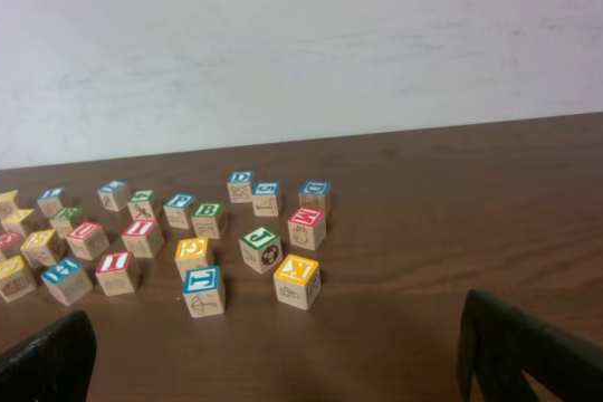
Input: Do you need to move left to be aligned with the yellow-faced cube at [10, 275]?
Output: Yes.
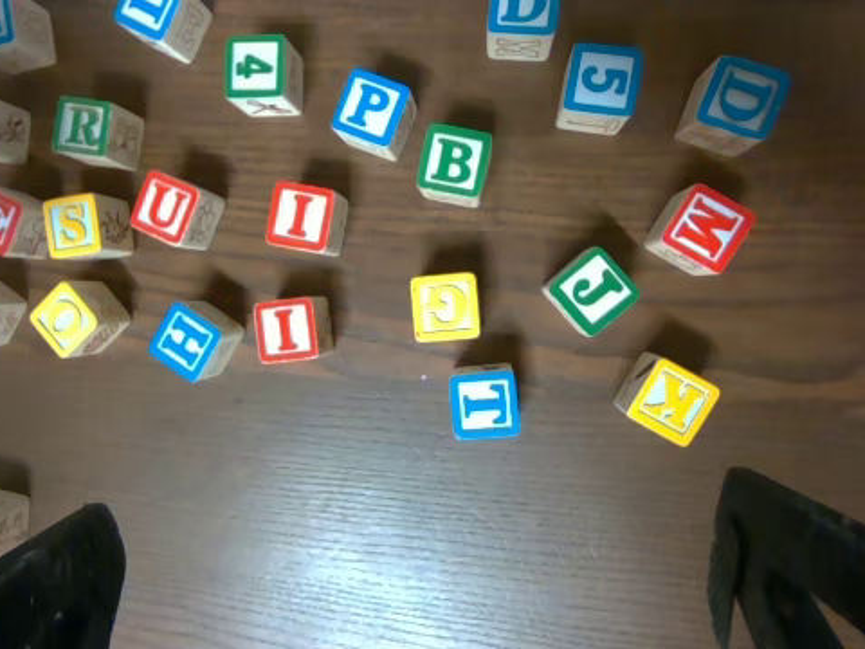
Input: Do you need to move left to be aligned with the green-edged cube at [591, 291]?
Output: No.
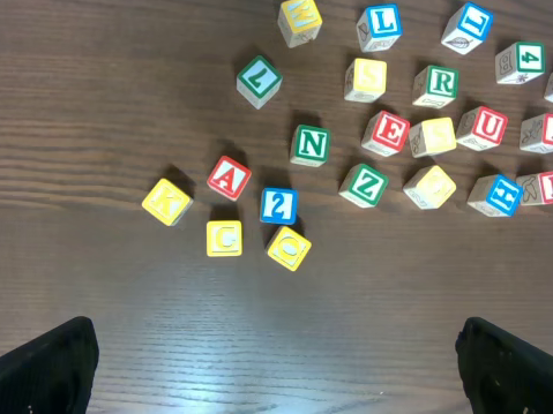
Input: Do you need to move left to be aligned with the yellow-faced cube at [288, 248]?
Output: No.
